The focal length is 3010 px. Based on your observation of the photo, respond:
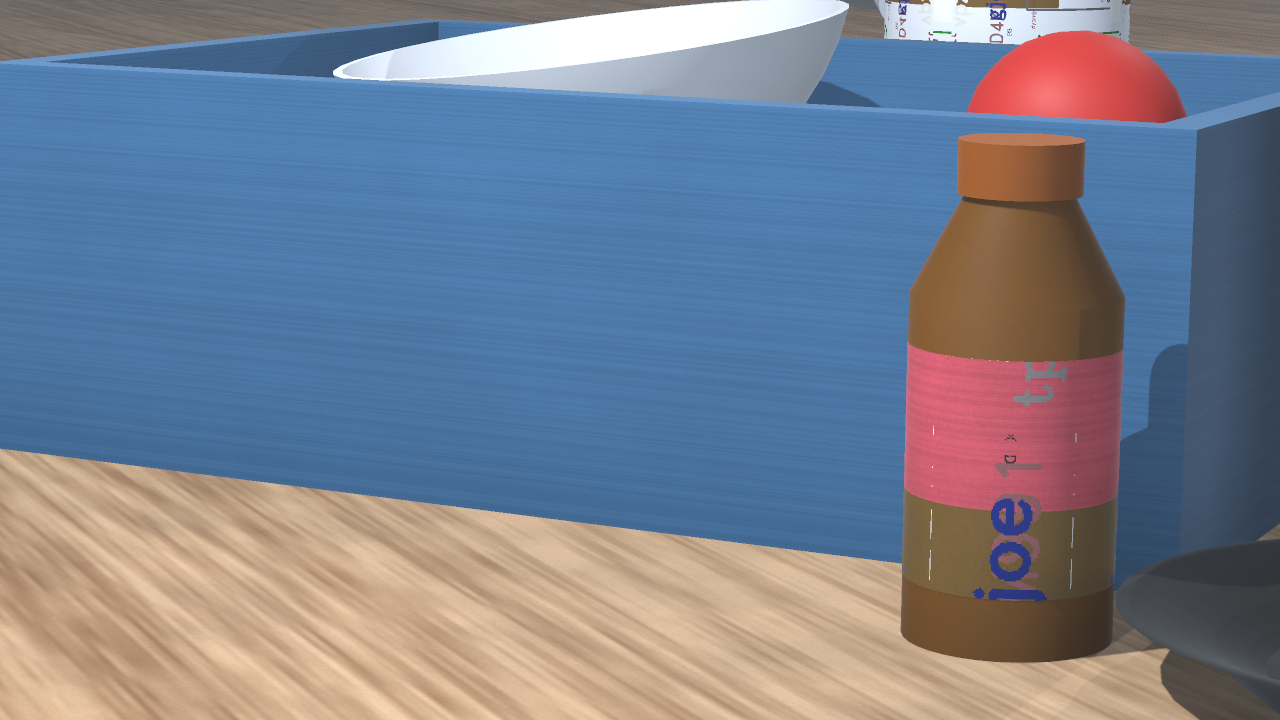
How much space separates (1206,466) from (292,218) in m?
0.274

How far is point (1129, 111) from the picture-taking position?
0.890 meters

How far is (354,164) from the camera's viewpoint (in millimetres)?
863

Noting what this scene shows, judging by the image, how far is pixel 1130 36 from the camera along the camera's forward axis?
9.405 ft

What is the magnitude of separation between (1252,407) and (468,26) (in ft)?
1.337

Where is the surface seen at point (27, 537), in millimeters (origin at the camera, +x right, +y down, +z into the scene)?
(-167, 49, 823)

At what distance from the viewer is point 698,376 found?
823 millimetres

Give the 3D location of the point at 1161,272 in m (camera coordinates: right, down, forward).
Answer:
(0.131, -0.022, 0.758)

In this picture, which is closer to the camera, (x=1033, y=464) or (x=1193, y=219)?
(x=1033, y=464)

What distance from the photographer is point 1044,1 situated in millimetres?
1046

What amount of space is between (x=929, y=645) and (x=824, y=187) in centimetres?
14.0

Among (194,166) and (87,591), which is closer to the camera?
(87,591)

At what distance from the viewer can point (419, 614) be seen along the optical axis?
74.7cm

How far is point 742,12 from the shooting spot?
102.8 cm

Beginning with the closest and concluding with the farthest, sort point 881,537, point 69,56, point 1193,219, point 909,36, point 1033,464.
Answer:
point 1033,464 → point 1193,219 → point 881,537 → point 69,56 → point 909,36

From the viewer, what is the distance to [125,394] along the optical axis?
913 mm

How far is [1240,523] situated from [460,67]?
1.123ft
